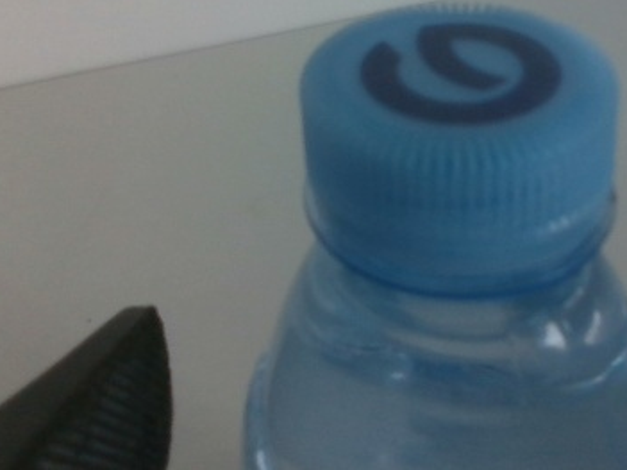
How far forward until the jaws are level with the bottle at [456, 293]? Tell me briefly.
The approach-axis offset between the TCP and the bottle at [456, 293] is 5.7 in.
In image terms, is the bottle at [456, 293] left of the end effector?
nope
